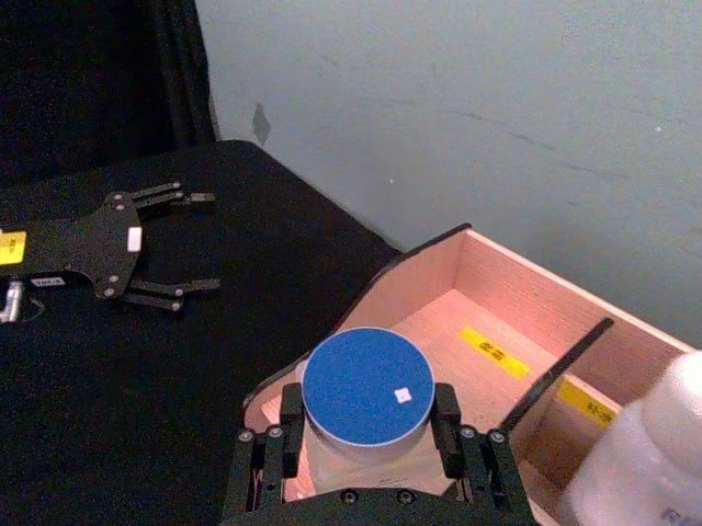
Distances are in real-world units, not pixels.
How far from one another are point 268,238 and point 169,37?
482mm

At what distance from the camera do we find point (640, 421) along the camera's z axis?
154mm

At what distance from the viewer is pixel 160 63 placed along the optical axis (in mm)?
776

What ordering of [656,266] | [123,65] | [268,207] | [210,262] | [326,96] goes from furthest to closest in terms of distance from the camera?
[123,65], [268,207], [326,96], [210,262], [656,266]

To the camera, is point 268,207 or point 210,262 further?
point 268,207

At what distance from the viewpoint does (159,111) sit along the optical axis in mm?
820

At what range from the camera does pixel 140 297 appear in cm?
27.8

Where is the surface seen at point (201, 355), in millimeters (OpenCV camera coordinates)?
(-133, 84, 389)

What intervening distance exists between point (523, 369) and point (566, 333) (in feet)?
0.114

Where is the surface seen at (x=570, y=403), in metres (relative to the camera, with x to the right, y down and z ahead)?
(0.114, 0.073, 0.220)

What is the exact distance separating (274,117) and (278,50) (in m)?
0.106

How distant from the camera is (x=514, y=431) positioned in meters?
0.205

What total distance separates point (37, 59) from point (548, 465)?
33.58 inches

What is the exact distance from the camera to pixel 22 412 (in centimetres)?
34.6

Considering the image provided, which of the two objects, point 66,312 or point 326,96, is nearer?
point 66,312

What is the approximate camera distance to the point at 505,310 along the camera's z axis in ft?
0.995

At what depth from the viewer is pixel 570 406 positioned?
0.221 m

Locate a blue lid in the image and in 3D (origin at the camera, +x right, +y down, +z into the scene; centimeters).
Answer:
(364,387), at (0.6, 4.2, 14.7)
